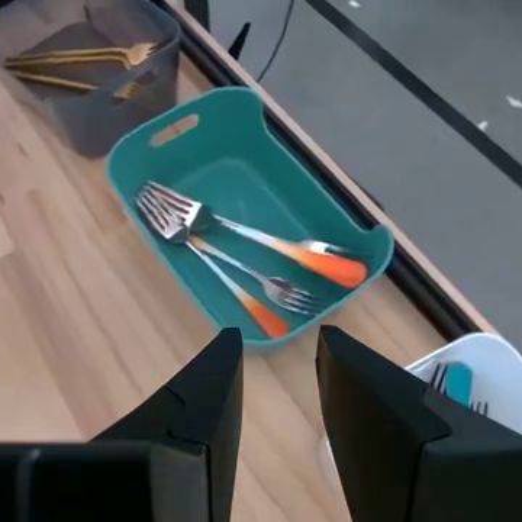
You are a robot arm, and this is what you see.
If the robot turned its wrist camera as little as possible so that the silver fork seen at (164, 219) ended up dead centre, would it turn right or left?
Left
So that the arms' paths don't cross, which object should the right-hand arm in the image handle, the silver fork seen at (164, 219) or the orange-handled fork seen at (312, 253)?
The orange-handled fork
